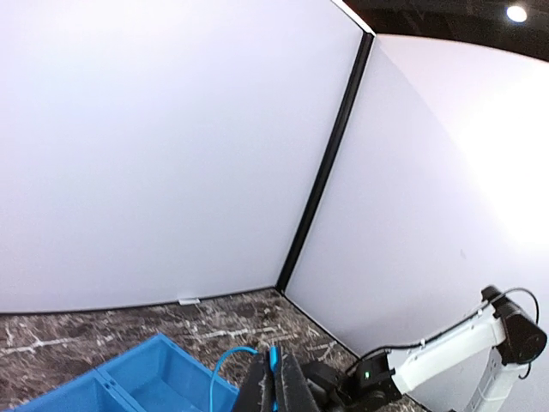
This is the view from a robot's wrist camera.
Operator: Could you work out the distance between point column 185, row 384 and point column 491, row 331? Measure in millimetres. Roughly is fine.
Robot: 512 mm.
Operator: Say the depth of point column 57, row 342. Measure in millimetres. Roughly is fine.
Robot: 459 mm.
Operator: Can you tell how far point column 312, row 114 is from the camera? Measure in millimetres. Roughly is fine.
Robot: 834 mm.
